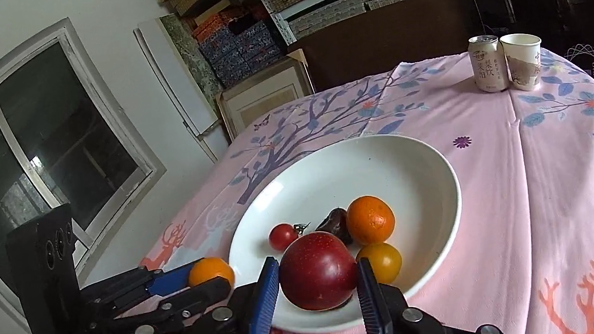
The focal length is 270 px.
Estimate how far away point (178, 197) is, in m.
1.35
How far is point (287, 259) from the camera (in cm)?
12.2
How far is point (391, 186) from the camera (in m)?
0.30
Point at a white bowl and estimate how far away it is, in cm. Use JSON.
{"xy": [396, 169], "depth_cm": 30.5}
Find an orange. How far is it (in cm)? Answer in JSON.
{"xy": [370, 220], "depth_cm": 22.4}
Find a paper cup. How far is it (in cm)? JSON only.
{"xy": [523, 48], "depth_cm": 25.9}
